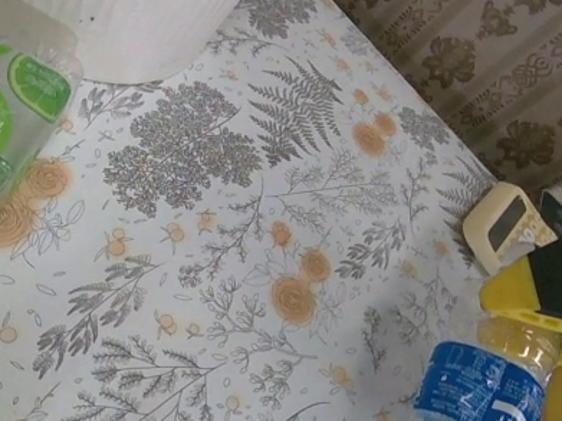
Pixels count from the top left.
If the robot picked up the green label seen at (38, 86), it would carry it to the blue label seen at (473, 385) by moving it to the right in the frame.
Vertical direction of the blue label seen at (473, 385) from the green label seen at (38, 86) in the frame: down
